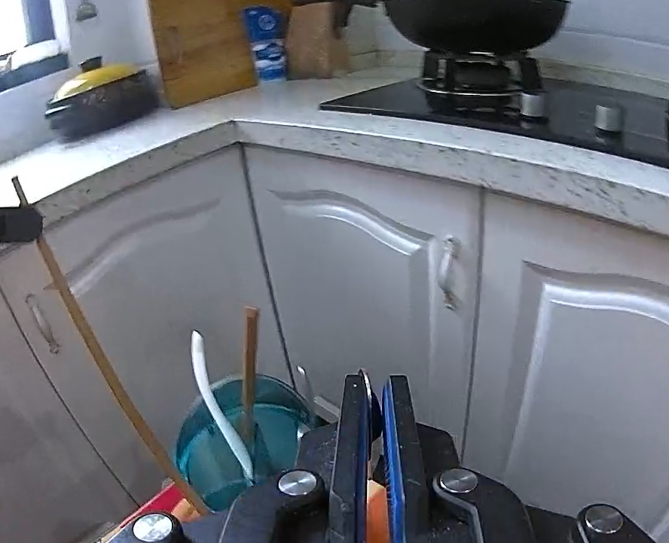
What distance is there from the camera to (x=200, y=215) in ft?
2.535

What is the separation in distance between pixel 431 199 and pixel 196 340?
346 millimetres

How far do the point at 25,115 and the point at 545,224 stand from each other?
1136mm

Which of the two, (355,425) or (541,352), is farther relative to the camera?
(541,352)

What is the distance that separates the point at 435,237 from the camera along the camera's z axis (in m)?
0.585

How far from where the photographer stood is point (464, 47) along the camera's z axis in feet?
2.140

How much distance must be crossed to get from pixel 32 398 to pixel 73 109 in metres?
0.575

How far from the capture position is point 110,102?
850mm

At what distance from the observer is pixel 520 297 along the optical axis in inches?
21.03

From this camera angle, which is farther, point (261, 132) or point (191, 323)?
point (191, 323)

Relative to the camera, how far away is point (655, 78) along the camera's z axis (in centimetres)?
70.8

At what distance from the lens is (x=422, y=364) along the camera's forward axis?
28.41 inches

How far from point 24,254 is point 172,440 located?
496 mm

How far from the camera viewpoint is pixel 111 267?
0.674 meters

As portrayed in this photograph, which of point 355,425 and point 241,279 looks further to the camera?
point 241,279

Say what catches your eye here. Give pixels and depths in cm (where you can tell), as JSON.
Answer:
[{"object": "metal spoon", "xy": [371, 394]}, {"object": "wooden stick", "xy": [248, 371], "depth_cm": 36.5}, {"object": "blue cup", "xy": [210, 466], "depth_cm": 36.1}, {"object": "white spoon", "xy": [217, 409], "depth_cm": 34.4}]

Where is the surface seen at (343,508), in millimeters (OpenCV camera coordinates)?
(1, 43, 76)

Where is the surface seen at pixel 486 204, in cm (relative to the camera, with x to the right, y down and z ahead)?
(17.4, -7.7, 51.2)
